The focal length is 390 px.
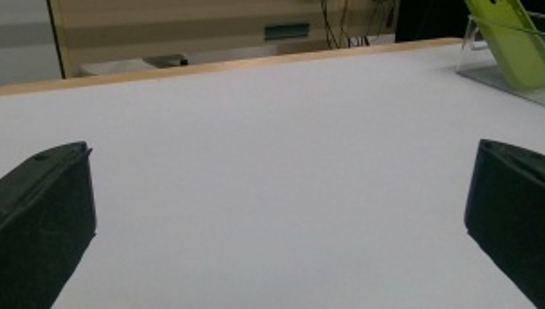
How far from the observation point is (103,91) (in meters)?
0.414

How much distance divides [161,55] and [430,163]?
1.354 m

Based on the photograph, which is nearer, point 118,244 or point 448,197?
point 118,244

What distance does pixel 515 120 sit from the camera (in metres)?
0.405

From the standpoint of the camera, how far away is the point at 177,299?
0.195 metres

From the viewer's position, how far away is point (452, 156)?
33.6cm

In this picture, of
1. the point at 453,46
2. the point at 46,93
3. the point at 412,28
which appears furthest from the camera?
the point at 412,28

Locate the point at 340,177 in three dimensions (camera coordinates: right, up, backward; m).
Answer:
(0.049, -0.017, -0.297)

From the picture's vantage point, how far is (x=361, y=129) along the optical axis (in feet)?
1.216

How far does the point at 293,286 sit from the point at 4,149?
258 mm

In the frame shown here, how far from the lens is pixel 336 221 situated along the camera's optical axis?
10.04 inches

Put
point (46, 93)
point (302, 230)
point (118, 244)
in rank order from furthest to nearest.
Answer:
point (46, 93), point (302, 230), point (118, 244)

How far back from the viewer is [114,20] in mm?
1344

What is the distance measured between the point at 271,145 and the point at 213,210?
0.097 metres

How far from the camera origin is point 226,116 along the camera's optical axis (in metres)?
0.378

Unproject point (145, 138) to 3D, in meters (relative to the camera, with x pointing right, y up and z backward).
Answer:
(-0.111, 0.014, -0.331)

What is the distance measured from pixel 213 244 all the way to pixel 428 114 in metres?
0.276

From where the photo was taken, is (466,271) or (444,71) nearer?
(466,271)

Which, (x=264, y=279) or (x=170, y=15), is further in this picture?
(x=170, y=15)

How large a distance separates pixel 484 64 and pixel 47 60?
1335 millimetres

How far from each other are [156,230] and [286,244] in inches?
3.09

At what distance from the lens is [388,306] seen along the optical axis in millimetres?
203

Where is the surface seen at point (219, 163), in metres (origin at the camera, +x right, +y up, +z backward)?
(-0.042, -0.007, -0.304)
